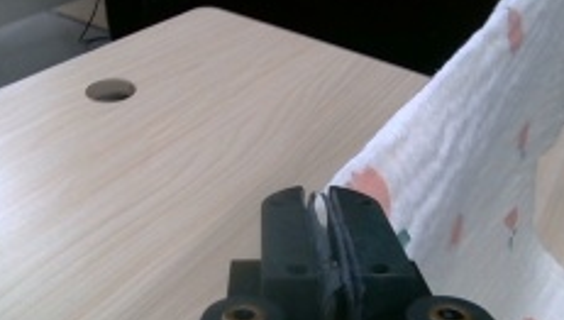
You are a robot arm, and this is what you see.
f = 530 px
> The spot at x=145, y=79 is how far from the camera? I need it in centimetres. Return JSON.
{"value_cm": 56.1}
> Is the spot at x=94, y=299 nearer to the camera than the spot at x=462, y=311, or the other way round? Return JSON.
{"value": "spot at x=462, y=311"}
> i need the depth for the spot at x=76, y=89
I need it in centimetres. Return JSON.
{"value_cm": 53.3}
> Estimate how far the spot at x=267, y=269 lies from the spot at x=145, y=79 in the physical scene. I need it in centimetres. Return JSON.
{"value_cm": 51.1}
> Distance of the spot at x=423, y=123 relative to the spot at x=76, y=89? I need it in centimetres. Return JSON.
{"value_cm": 44.8}
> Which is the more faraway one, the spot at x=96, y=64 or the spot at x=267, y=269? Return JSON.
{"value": "spot at x=96, y=64"}
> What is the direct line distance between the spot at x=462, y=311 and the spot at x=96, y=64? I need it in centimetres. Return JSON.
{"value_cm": 57.0}
